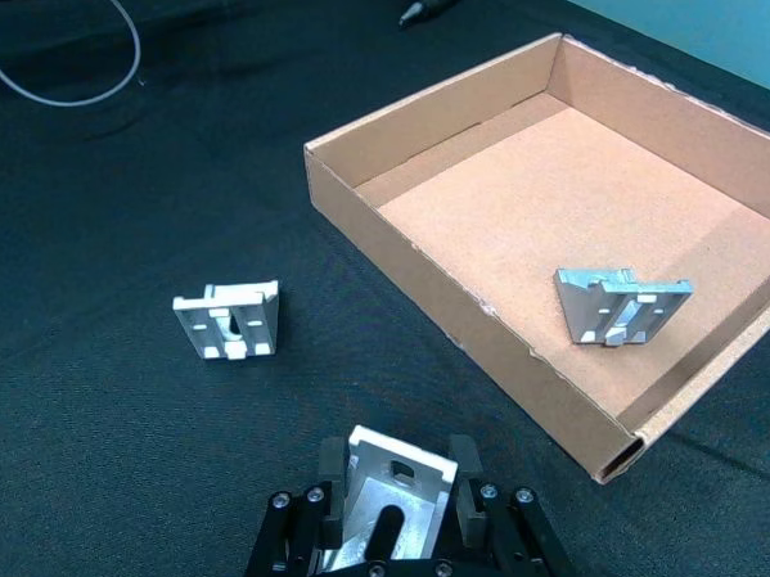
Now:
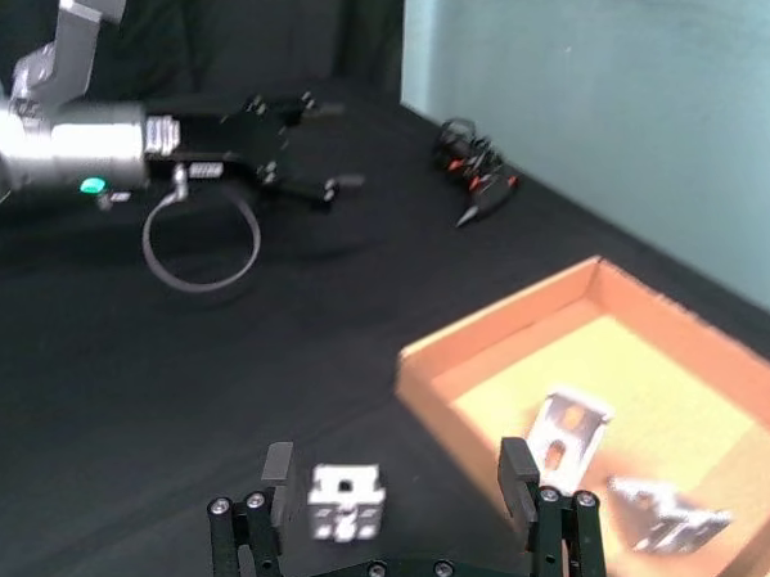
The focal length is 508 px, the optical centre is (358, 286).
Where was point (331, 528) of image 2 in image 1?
[219, 345]
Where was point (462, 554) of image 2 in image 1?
[376, 365]
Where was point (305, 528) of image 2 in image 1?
[191, 352]
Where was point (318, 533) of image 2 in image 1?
[205, 351]
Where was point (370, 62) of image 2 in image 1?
out of view
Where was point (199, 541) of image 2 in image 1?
[67, 375]
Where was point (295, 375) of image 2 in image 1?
[191, 197]
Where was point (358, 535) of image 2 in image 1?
[252, 352]
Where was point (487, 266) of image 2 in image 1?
[433, 67]
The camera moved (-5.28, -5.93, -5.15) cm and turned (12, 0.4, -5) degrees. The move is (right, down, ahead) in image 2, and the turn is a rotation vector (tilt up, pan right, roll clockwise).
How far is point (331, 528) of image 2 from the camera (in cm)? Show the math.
In image 1: (219, 345)
Lens distortion: small
Corrected for the turn = (219, 345) rotated by (-12, -0.4, 5) degrees = (199, 444)
Parallax in x = 199 − 331 = -132 px
Pixels from centre = 199 − 358 = -159 px
Depth = (focal length × move right − pixels from centre × move ahead) / parallax = (508 × (-5.28) − (-159) × (-5.15)) / (-132) = (-2682.24 − 818.85) / (-132) = -3501.09 / (-132) = 26.5 cm
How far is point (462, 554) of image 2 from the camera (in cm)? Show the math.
In image 1: (376, 365)
Lens distortion: small
Corrected for the turn = (376, 365) rotated by (-12, -0.4, 5) degrees = (361, 480)
Parallax in x = 361 − 462 = -101 px
Pixels from centre = 361 − 358 = 3 px
Depth = (focal length × move right − pixels from centre × move ahead) / parallax = (508 × (-5.28) − 3 × (-5.15)) / (-101) = (-2682.24 − (-15.45)) / (-101) = -2666.79 / (-101) = 26.4 cm
